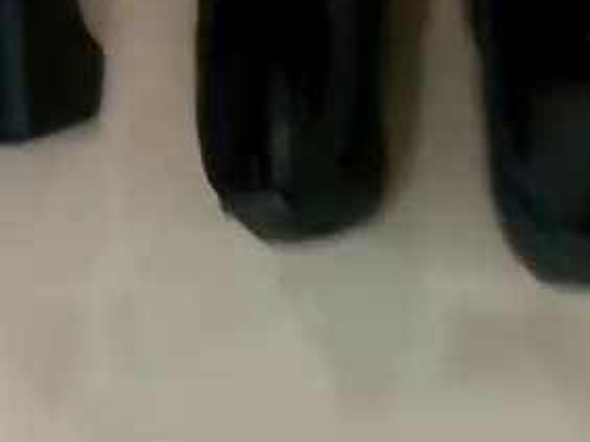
Estimate, in the real 3D scene, the distance from the spot at pixel (74, 296) to the spot at pixel (264, 311). Use mm.
Answer:
120 mm
As seen in the photo, which lies farther from the camera: the spot at pixel (214, 122) or the spot at pixel (74, 296)?
Answer:
The spot at pixel (74, 296)
How much distance separates the camera from the spot at pixel (21, 17), in mm?
Answer:
354 mm
